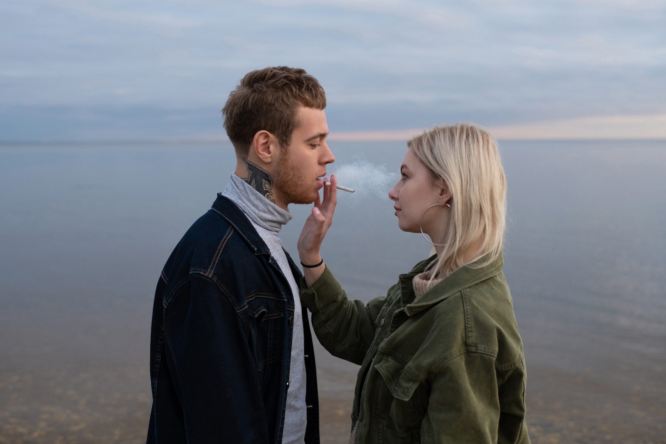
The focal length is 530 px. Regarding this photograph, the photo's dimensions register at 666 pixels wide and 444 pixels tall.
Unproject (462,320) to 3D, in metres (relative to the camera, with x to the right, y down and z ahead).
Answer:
(0.58, 0.44, 2.38)

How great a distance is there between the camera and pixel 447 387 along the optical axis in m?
2.27

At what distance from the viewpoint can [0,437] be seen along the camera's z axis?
6070 mm

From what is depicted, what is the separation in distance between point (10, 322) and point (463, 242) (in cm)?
926

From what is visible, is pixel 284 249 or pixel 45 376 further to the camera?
pixel 45 376

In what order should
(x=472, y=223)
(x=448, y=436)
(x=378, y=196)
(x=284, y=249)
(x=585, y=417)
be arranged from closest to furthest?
(x=448, y=436), (x=472, y=223), (x=284, y=249), (x=378, y=196), (x=585, y=417)

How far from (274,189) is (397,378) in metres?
1.30

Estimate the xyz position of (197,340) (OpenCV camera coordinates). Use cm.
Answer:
(-65, 57, 253)

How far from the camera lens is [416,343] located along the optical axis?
2.57 m

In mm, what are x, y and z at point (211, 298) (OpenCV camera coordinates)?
(-592, 373, 2580)

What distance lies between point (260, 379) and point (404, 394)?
0.85m

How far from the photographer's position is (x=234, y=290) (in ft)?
8.79

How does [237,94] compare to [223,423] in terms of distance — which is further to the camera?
[237,94]

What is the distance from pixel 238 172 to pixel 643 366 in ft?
25.6

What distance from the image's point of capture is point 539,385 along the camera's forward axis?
7.68m

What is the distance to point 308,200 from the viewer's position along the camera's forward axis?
3.29 meters

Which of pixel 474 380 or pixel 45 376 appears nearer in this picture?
pixel 474 380

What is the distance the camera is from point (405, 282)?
9.88 ft

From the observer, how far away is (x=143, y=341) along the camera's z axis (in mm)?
8688

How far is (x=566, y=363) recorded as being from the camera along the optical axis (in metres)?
8.38

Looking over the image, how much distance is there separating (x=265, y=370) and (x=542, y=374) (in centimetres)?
640

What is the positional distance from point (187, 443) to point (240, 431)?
0.30m

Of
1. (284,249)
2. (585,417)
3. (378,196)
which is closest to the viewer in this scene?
(284,249)
